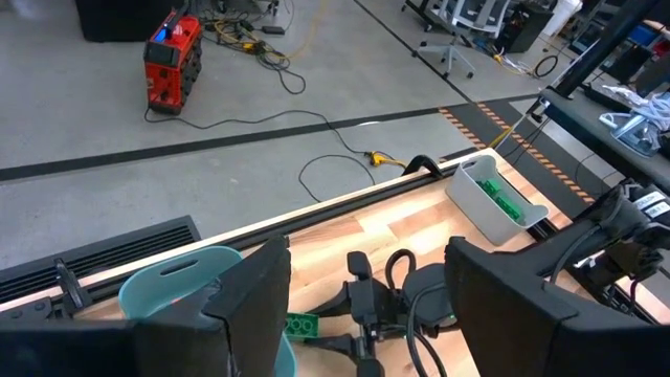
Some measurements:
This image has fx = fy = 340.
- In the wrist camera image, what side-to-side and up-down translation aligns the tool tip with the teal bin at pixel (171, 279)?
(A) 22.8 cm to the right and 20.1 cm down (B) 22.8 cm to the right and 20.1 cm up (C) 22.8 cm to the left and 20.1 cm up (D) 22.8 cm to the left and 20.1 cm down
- D
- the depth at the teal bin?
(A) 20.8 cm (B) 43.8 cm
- B
